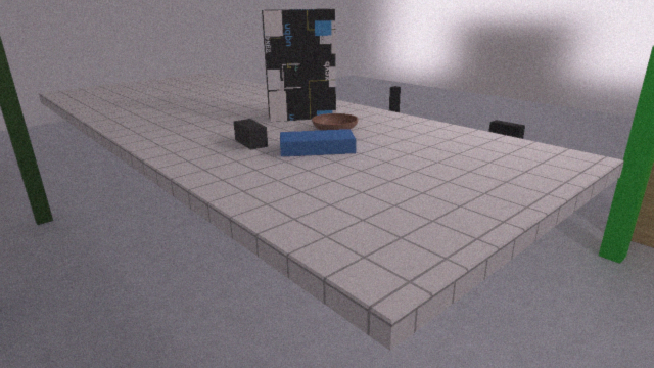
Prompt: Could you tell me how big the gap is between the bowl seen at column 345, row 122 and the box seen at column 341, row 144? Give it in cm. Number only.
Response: 3.0

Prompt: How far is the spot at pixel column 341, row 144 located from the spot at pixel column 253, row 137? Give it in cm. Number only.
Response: 14.9

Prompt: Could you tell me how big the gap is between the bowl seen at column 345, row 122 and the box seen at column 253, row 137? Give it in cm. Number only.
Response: 10.1

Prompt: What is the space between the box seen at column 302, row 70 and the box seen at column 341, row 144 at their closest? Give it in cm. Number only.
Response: 16.9

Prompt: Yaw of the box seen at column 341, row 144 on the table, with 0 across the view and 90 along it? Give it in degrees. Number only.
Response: 6

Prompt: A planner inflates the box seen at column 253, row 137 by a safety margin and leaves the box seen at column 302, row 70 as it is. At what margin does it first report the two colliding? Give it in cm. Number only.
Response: 11.2

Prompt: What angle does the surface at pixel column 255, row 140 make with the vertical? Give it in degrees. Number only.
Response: 0

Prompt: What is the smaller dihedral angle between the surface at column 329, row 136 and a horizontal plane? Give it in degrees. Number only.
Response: 2

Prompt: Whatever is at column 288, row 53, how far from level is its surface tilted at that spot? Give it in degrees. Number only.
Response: 90

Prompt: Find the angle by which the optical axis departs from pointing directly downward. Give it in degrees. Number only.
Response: 67

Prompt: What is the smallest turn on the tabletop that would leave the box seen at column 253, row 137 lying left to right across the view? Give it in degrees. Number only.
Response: 58

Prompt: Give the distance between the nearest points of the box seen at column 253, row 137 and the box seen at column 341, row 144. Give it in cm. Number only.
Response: 2.2

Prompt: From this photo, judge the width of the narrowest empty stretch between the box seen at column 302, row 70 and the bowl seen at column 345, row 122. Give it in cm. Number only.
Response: 6.1

